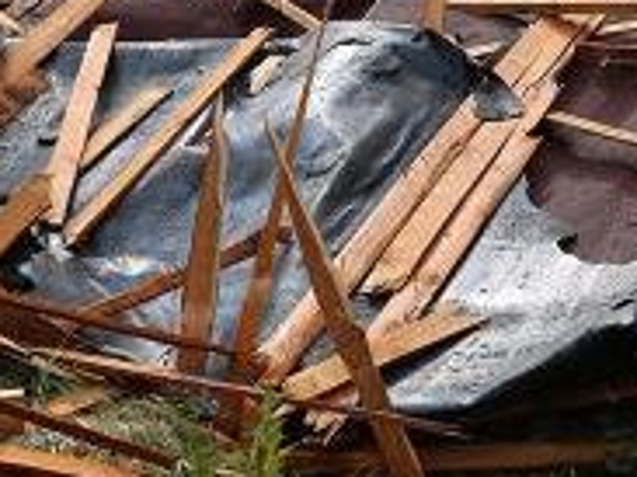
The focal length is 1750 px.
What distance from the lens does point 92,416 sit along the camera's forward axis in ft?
14.6

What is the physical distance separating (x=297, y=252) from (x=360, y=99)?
0.74 metres

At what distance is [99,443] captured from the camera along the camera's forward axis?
3623mm

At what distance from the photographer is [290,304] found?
4939 millimetres

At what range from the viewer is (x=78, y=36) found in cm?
695

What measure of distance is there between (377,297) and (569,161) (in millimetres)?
884

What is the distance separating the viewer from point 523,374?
4.20m

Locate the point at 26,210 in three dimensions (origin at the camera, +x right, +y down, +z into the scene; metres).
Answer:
(-0.91, -0.09, 5.44)

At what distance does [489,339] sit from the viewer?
177 inches

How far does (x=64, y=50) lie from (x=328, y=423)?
2.94 metres

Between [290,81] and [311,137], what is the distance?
415 mm

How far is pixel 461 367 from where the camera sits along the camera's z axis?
4.41m

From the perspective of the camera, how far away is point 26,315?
468 cm

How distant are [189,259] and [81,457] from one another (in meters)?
1.14

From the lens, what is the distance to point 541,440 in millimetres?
4359

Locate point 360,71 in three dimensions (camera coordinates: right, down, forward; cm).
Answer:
(14, -54, 570)

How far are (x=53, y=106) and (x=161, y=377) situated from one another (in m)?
2.41

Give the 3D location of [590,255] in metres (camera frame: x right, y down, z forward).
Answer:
(0.77, 0.05, 4.98)
